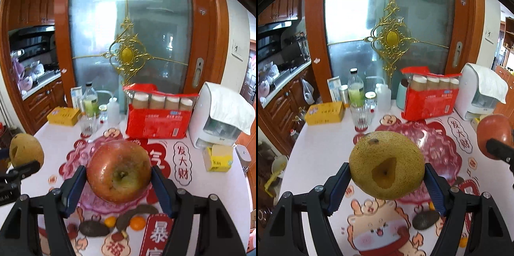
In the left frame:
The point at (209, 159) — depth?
About 15.9 inches.
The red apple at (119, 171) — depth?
About 3.6 inches.
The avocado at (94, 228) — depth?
About 8.4 inches.
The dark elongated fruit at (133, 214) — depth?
About 10.7 inches.
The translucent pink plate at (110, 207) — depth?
About 12.0 inches.
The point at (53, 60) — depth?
About 67.0 inches.
